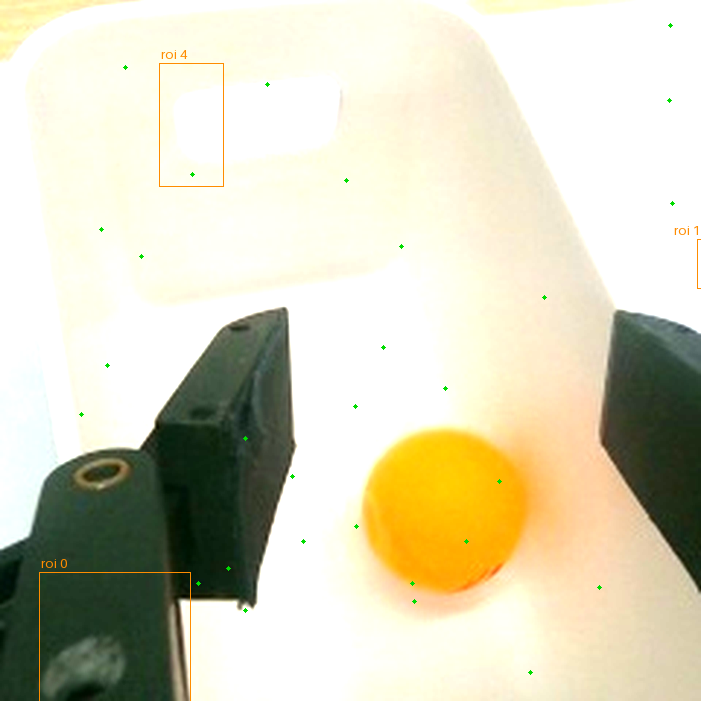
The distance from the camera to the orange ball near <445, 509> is 6.4 inches.
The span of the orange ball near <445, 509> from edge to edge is 1.8 inches.
